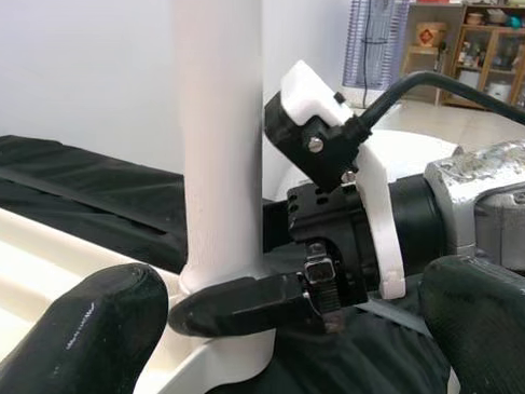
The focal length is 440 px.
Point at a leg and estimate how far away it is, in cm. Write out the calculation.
Location: (220, 128)
Edge pixels: (184, 140), (261, 139)
Size in pixels = sqrt((261 - 184)^2 + (140 - 139)^2) = 77 px
True size ≈ 3.2 cm
Depth = focal length * true size / size in pixels = 440 * 3.2 / 77 = 18.3 cm
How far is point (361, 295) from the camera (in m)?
0.194
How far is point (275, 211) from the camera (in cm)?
21.8
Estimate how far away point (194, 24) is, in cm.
15.6
